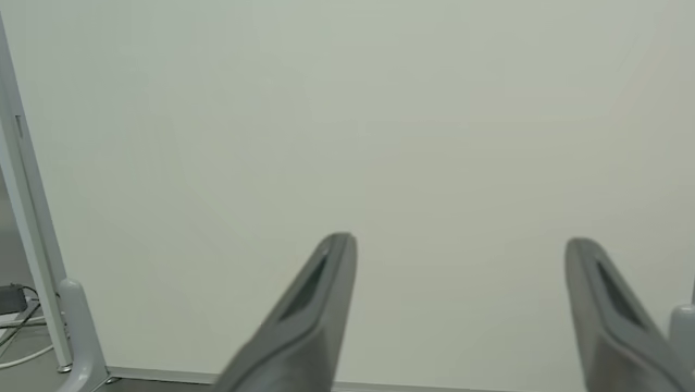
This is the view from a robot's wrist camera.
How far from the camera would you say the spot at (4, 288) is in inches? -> 54.7 inches
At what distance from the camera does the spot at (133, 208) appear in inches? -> 34.6 inches
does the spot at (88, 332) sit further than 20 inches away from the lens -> Yes
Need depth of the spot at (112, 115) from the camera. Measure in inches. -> 33.0 inches
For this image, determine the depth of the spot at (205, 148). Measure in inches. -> 31.8 inches
